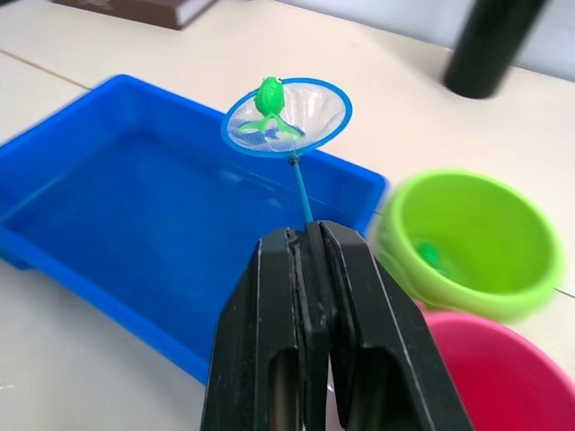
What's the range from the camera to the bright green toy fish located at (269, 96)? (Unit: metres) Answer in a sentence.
The camera sees the bright green toy fish located at (269, 96) at a depth of 0.198 metres.
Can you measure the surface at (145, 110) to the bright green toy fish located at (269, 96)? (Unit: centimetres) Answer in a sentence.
The direct distance between the surface at (145, 110) and the bright green toy fish located at (269, 96) works out to 21.9 centimetres.
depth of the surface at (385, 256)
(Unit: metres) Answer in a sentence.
Relative to the camera, the surface at (385, 256) sits at a depth of 0.235 metres.
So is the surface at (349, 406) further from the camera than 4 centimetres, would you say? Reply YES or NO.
YES.
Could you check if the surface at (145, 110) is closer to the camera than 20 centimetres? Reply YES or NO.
NO.
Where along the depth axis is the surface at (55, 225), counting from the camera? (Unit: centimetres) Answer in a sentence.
Looking through the camera, the surface at (55, 225) is about 30.0 centimetres away.
